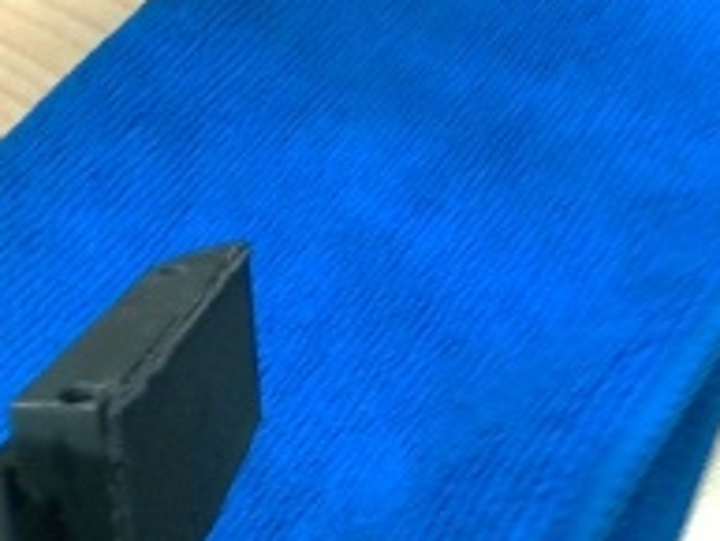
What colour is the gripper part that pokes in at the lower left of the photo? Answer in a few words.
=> Dark grey or black
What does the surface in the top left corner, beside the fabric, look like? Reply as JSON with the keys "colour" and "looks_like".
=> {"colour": "light tan", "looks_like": "wood"}
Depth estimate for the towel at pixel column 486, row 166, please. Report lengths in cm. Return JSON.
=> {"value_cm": 15.3}
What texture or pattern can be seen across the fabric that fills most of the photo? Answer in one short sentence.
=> The fabric has fine, closely spaced ribbed lines running diagonally.
